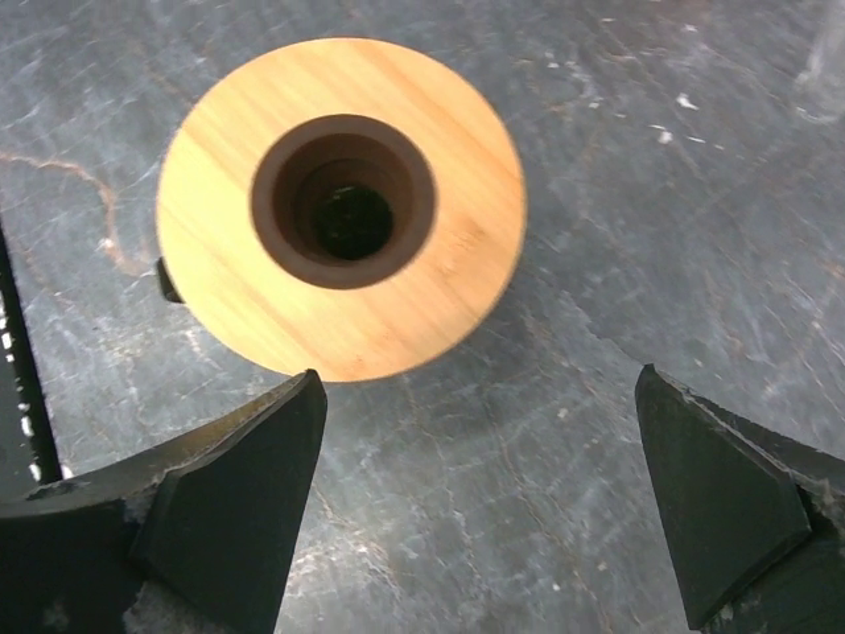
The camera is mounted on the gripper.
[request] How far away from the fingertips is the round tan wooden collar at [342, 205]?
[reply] About 10.0 centimetres
